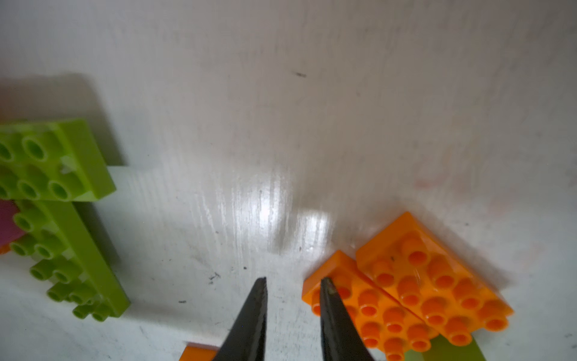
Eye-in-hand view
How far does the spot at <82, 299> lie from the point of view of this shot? 117 mm
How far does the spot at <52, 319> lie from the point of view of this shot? 171 mm
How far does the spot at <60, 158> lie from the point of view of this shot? 80 mm
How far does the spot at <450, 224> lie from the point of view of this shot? 97 mm
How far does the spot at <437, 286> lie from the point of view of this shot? 86 mm
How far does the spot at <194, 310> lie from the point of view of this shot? 145 mm
